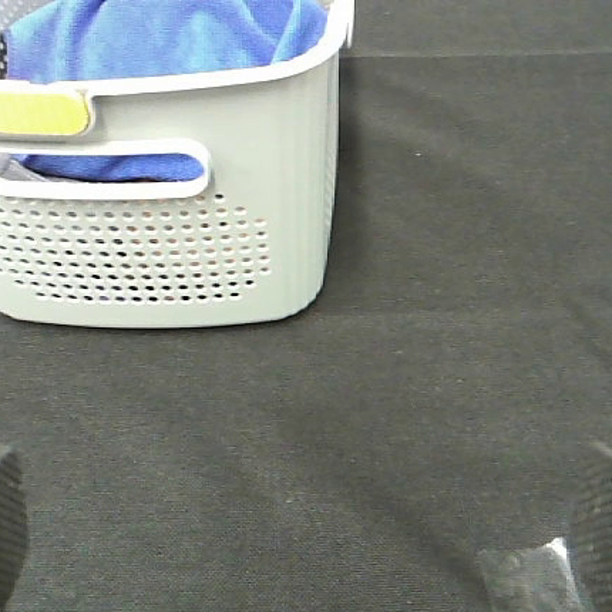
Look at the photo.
Straight-line range from the fingertips to the pale grey perforated plastic basket at (147,242): 32 cm.
